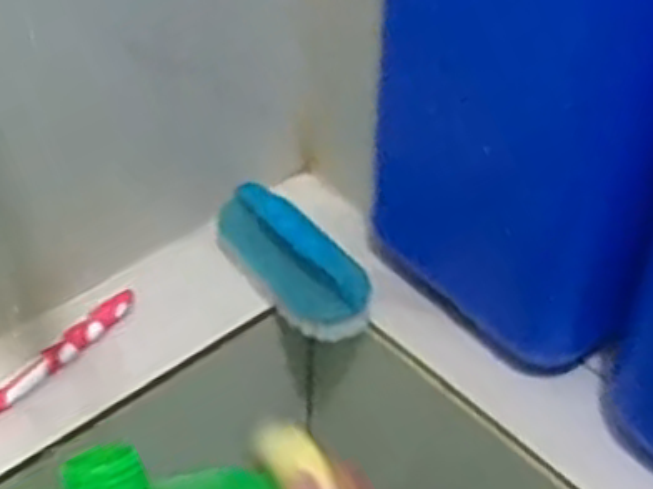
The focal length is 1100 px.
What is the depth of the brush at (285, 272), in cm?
69.0
